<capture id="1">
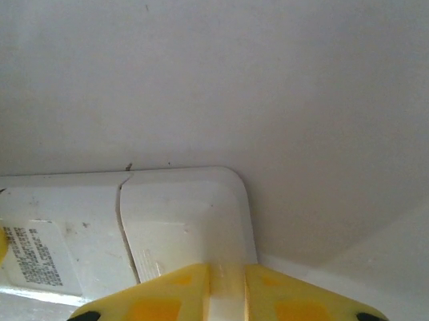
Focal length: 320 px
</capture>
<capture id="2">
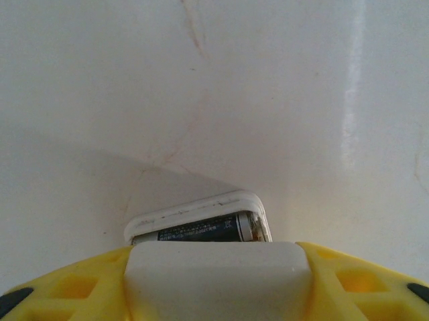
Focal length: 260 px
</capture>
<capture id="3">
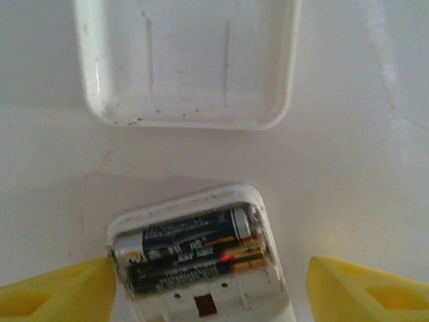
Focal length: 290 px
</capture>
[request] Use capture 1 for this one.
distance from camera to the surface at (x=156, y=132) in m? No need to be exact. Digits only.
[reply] 0.10
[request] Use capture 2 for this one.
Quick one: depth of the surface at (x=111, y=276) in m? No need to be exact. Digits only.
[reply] 0.07
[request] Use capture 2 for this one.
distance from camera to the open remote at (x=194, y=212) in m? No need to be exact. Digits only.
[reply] 0.09
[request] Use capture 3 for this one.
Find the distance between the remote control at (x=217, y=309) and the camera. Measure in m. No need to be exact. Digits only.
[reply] 0.09
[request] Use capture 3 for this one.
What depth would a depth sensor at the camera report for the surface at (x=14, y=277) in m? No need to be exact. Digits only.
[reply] 0.11
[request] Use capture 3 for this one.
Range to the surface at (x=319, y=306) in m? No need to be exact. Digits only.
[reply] 0.09
